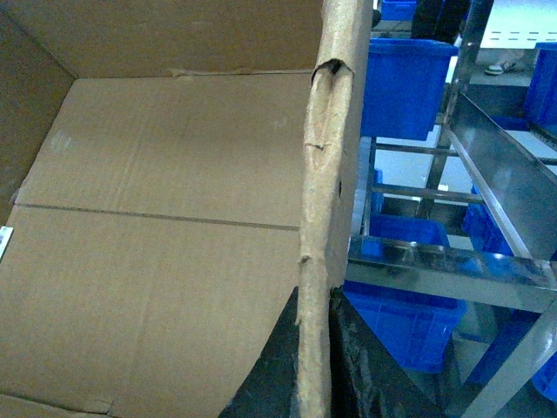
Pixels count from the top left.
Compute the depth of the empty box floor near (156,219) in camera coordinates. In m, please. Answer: around 0.286 m
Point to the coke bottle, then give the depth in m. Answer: no coke bottle in this image
